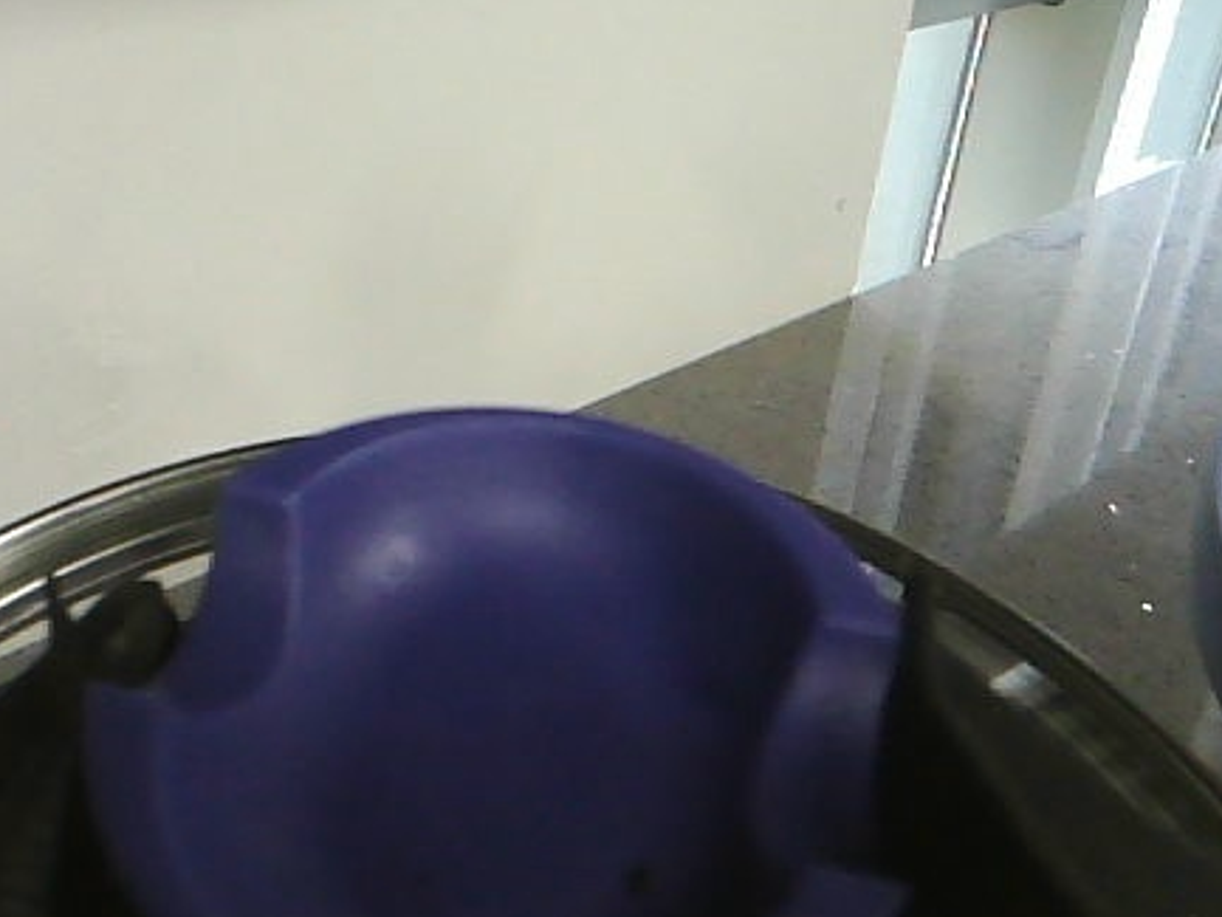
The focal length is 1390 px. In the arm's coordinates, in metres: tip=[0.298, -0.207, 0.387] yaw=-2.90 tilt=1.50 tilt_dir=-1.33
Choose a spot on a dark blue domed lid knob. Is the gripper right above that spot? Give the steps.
Dark blue domed lid knob: pixel (495, 732)
Spot straight below the gripper: (504, 689)
Error right in the picture ≈ -0.001 m
Error up in the picture ≈ -0.010 m
Picture right, in the arm's axes = (cos(yaw), sin(yaw)) = (cos(-2.90), sin(-2.90)) = (-0.971, -0.239)
Picture up, in the arm's axes = (-sin(yaw), cos(yaw)) = (0.239, -0.971)
Move = error right · picture right + error up · picture up = -0.001 · (-0.971, -0.239) + (-0.010) · (0.239, -0.971) = (-0.001, 0.010) m
Target = tip + move = (0.298, -0.207) + (-0.001, 0.010) = (0.297, -0.197) m
Length of the move = √((-0.001)² + 0.010²) = 0.010 m
Lined up (within 0.02 m)? 0.010 < 0.02, so yes
